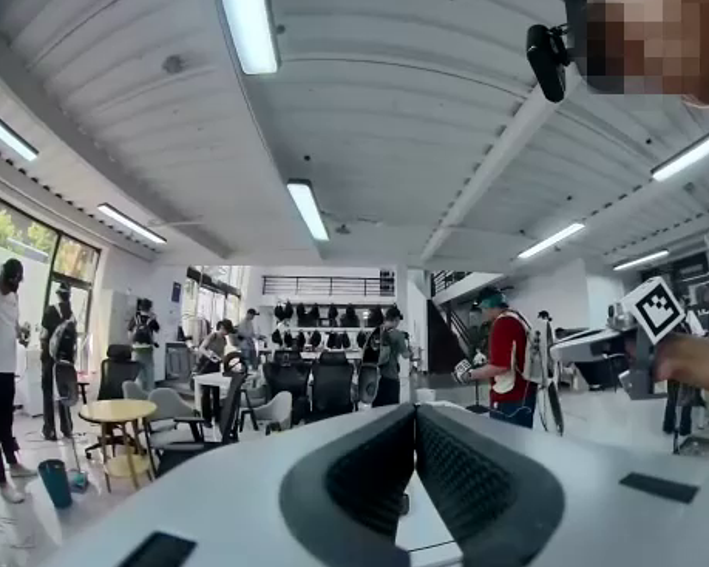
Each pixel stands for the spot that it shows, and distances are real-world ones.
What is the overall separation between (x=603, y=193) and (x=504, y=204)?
1329 mm

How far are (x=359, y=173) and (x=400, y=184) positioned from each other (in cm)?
47.4

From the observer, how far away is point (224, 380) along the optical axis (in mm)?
2697

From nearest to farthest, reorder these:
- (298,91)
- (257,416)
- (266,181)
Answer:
(298,91) → (257,416) → (266,181)

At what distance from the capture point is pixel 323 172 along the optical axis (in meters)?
2.316

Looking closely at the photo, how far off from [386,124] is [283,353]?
2.424 meters

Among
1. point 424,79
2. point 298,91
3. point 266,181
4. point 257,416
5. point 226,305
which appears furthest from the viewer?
point 226,305

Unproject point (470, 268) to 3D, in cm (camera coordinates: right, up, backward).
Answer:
(231.0, 33.2, -429.2)

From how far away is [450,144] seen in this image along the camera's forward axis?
176.5 centimetres

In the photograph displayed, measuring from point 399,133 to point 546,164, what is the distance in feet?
4.916

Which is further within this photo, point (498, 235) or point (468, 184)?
point (498, 235)

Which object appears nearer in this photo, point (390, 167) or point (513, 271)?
point (390, 167)

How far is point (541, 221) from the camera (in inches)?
104.67

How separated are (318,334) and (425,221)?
2337 mm

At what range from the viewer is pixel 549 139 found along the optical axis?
139.7 centimetres

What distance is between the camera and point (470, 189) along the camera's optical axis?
218.4cm

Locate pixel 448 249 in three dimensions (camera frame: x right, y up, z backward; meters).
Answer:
(1.690, 0.639, -3.974)

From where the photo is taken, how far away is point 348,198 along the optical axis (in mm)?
2763

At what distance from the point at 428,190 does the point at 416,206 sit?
0.343 meters

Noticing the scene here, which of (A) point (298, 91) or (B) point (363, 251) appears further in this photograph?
(B) point (363, 251)

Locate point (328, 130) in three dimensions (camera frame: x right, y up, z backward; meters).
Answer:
(-0.263, 1.260, -1.789)

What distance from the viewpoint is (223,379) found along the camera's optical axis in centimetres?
274.8

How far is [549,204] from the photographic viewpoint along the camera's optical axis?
2.256 m
